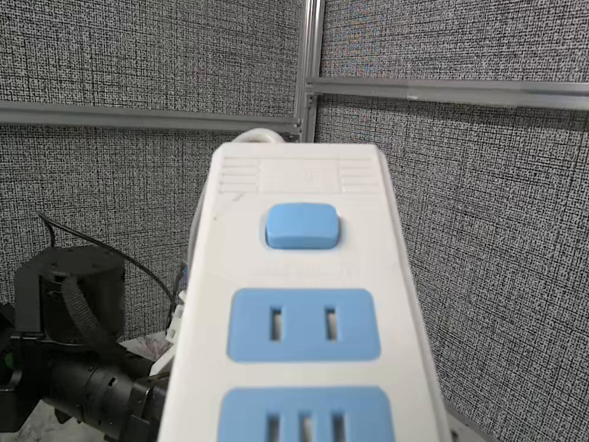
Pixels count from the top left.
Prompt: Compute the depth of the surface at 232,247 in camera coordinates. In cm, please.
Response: ~11.1 cm

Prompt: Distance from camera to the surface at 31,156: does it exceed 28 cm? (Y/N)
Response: Y

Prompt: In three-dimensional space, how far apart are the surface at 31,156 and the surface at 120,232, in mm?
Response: ~190 mm

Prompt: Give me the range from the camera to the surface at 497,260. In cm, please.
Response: ~58.7 cm

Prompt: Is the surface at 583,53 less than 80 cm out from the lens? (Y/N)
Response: Y

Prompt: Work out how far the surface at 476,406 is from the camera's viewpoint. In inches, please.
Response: ~24.3 in

